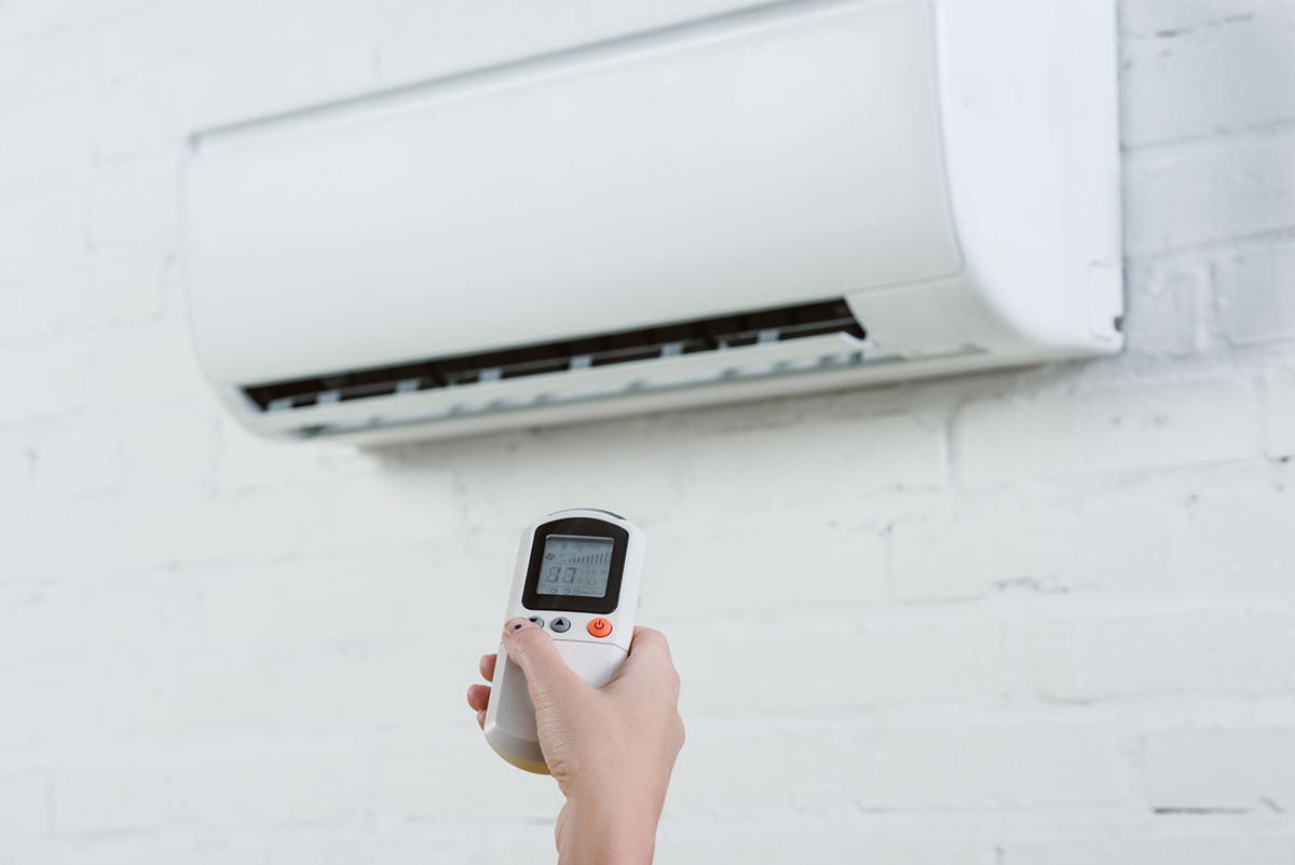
In the comparison between the white remote control at (572, 613) and point (687, 568), the closer to the camera is the white remote control at (572, 613).
The real-world distance between the white remote control at (572, 613) and the digital display on remote at (575, 566) is approximately 2.7 centimeters.
The digital display on remote has a depth from the camera of 106.8 centimeters.
